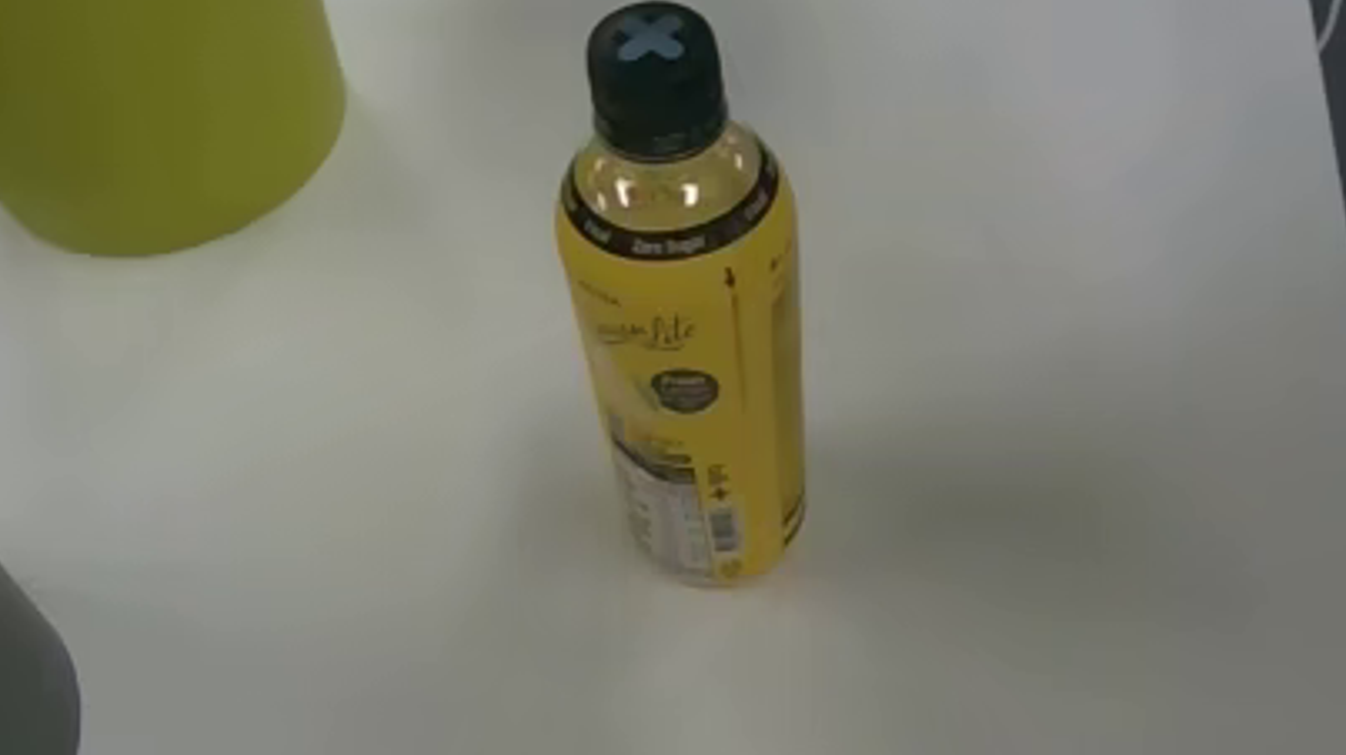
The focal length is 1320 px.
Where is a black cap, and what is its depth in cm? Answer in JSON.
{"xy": [649, 78], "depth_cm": 29.1}
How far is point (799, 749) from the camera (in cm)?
42.5
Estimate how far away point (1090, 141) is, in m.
0.565
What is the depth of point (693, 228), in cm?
31.6
